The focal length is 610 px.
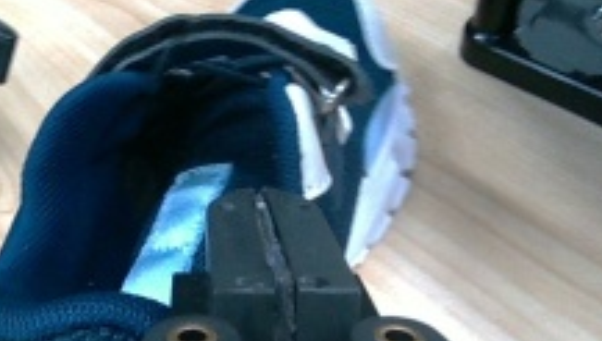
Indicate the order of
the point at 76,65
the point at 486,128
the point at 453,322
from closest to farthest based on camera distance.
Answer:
1. the point at 453,322
2. the point at 486,128
3. the point at 76,65

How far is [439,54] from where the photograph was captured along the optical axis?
27.1 centimetres

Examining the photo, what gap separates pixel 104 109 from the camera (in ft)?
0.513

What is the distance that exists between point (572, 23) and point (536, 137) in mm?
53

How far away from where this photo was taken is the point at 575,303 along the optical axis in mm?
192

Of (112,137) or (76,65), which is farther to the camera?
(76,65)

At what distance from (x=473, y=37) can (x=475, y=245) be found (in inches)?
3.66

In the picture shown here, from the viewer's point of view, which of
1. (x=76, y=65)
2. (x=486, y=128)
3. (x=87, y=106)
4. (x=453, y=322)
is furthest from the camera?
(x=76, y=65)

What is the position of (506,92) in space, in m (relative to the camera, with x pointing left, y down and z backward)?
(-0.078, -0.030, -0.251)

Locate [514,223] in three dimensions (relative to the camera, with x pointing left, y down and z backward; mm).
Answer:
(-69, 18, -212)

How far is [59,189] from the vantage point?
5.86 inches

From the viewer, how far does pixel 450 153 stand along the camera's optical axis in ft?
0.767

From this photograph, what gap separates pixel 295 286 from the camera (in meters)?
0.076

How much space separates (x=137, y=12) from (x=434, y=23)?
0.494ft

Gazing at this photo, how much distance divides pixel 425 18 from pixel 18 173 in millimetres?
195

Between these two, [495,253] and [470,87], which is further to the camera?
[470,87]

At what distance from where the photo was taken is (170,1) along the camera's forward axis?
32.2 centimetres

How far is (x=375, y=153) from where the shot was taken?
0.190 meters

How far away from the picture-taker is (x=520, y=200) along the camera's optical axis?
0.714ft

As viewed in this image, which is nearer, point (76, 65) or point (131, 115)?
point (131, 115)

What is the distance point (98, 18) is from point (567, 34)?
0.733 feet

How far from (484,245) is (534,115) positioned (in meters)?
0.063

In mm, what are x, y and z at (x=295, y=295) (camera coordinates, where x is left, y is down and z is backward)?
(1, 16, -76)
